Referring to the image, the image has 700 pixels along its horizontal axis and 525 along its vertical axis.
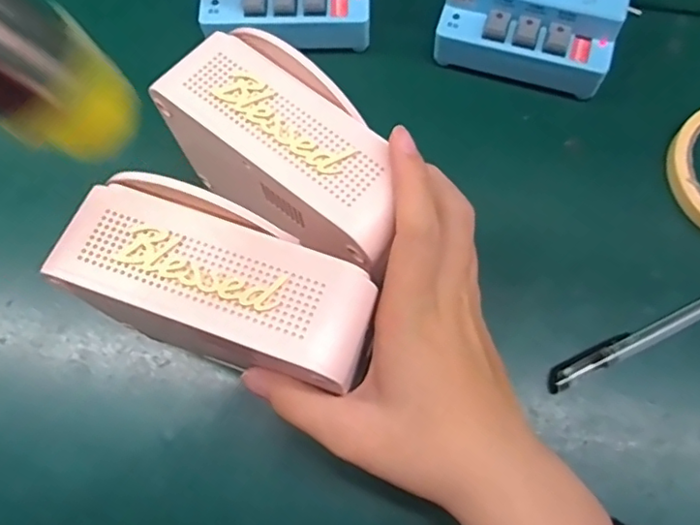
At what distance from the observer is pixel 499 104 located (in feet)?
1.149

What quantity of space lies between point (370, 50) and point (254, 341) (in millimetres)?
235

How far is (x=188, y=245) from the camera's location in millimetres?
219

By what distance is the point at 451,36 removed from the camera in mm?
333

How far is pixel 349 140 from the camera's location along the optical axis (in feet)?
0.761

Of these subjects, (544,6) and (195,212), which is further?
(544,6)

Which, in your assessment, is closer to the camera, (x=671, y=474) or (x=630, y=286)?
(x=630, y=286)

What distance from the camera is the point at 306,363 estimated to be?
0.672ft

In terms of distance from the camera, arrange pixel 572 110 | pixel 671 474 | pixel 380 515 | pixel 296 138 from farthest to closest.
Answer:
pixel 671 474 → pixel 572 110 → pixel 380 515 → pixel 296 138

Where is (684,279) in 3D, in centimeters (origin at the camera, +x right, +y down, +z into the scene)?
(18.2, 0.9, 30.1)

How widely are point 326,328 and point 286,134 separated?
0.082 metres

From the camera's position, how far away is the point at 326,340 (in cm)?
21.0

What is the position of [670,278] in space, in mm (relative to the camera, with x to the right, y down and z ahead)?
(175, 9, 302)

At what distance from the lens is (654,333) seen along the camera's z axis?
28.6cm

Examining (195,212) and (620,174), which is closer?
(195,212)

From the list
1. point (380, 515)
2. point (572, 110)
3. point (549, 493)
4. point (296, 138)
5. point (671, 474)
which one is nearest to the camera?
point (549, 493)

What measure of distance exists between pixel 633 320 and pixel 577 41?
16.3cm

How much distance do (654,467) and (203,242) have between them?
0.703 metres

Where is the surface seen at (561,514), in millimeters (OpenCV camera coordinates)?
(77, 92, 203)

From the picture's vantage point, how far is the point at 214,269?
0.215 meters

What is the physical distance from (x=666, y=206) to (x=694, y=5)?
147 millimetres

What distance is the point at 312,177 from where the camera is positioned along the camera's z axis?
22.7 centimetres

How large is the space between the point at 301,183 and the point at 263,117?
3.3 cm
